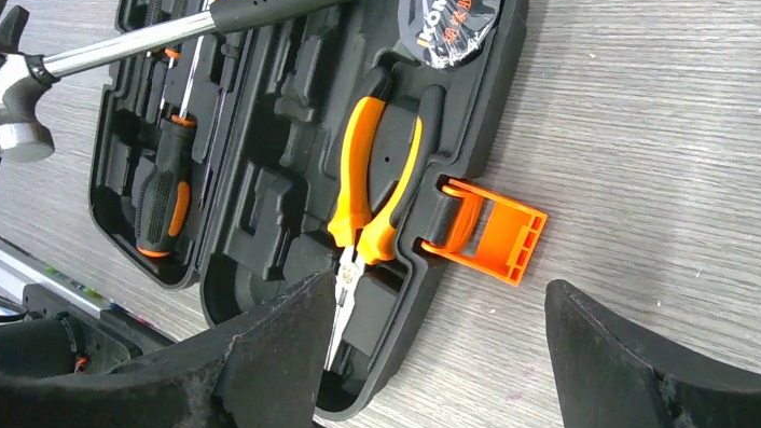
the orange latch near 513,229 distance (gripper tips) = 7.8 centimeters.
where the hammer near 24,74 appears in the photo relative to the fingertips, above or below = Above.
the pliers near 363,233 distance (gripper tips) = 9.5 centimeters.
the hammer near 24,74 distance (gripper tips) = 23.0 centimeters.
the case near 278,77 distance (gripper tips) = 18.3 centimeters.
